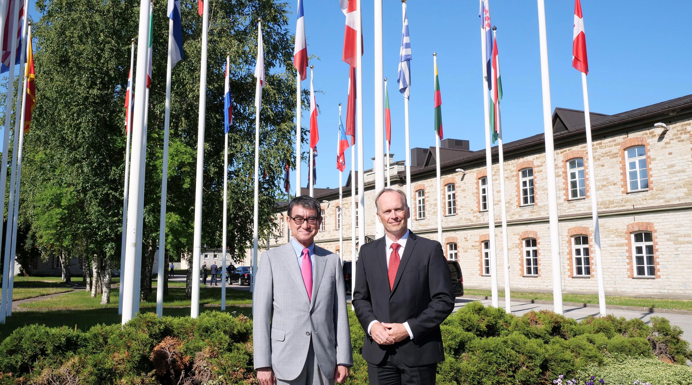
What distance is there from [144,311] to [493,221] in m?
12.5

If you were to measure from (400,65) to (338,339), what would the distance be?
928 cm

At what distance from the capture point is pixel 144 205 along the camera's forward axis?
1994 centimetres

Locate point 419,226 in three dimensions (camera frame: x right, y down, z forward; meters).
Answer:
(5.46, 2.50, 36.44)

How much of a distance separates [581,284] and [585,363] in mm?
20830

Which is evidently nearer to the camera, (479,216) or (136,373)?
(136,373)

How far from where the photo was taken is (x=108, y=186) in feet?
67.8

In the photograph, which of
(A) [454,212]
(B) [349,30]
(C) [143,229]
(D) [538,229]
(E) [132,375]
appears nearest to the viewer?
(E) [132,375]

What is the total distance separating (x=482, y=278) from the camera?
30281mm

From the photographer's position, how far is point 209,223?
884 inches

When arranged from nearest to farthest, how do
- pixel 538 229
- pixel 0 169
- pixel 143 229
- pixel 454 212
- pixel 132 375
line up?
pixel 132 375 < pixel 0 169 < pixel 143 229 < pixel 538 229 < pixel 454 212

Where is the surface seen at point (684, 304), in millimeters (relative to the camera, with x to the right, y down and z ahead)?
(12244, 4045, 17781)

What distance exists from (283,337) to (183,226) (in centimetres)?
1681

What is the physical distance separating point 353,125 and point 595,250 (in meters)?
6.61

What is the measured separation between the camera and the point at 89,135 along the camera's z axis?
20.4 m

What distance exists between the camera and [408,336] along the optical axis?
11.0 ft

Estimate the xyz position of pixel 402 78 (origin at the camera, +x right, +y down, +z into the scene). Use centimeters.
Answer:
(134, -270, 1172)

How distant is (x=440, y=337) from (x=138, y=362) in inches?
151

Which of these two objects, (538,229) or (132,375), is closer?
(132,375)

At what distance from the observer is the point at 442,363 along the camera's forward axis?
5.97 meters

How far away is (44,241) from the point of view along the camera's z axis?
65.8 feet

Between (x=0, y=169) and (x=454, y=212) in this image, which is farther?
(x=454, y=212)

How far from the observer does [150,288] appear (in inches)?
1046
